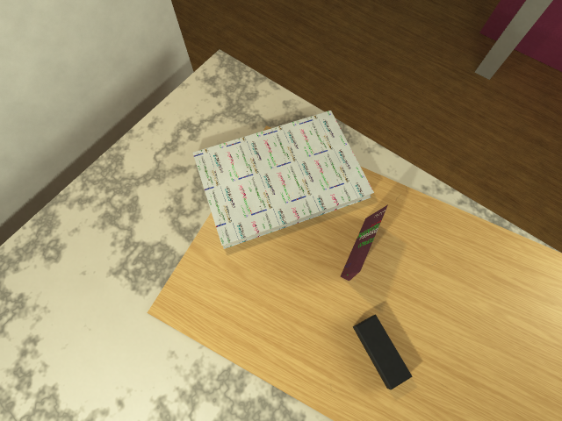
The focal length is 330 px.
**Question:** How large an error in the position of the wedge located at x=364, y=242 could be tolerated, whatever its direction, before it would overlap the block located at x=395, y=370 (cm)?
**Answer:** roughly 5.0 cm

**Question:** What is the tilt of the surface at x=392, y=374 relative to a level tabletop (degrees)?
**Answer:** roughly 0 deg

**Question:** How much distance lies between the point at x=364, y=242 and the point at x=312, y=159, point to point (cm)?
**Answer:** roughly 14.7 cm

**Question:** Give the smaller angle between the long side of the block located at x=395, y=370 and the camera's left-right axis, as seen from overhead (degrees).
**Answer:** roughly 63 deg

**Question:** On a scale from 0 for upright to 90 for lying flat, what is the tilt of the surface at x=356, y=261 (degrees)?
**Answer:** roughly 12 deg

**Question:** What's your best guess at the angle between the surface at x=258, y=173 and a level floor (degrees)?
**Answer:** roughly 0 deg

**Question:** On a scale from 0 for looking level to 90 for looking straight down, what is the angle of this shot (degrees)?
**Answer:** roughly 68 deg

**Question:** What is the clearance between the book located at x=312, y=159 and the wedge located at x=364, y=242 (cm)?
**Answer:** roughly 2.6 cm

